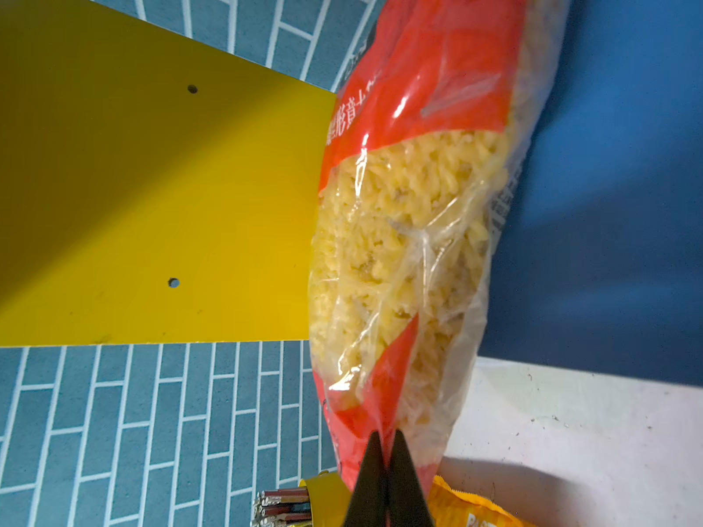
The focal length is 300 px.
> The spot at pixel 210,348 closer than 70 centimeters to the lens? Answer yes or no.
yes
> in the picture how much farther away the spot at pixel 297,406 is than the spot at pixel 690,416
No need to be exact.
46 centimeters
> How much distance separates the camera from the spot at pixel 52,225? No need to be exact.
19 centimeters
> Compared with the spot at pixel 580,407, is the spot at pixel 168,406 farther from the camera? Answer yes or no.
yes
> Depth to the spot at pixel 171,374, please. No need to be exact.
54 centimeters
